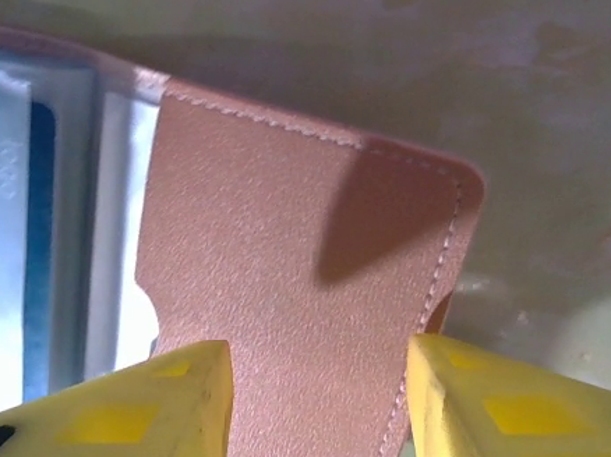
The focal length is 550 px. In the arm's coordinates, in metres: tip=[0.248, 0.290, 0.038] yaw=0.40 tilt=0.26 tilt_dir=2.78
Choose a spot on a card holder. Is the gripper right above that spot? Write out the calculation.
Card holder: at (292, 275)
Spot straight below the gripper: (337, 304)
Offset right in the picture ~ -0.008 m
Offset up in the picture ~ 0.006 m
Picture right, in the arm's axes = (cos(yaw), sin(yaw)) = (cos(0.40), sin(0.40)) = (0.921, 0.389)
Picture up, in the arm's axes = (-sin(yaw), cos(yaw)) = (-0.389, 0.921)
Move = offset right * picture right + offset up * picture up = -0.008 * (0.921, 0.389) + 0.006 * (-0.389, 0.921) = (-0.010, 0.002) m
Target = tip + move = (0.248, 0.290) + (-0.010, 0.002) = (0.238, 0.292) m
Length of the move = sqrt((-0.010)**2 + 0.002**2) = 0.010 m
Lined up (within 0.02 m)? 0.010 < 0.02, so yes
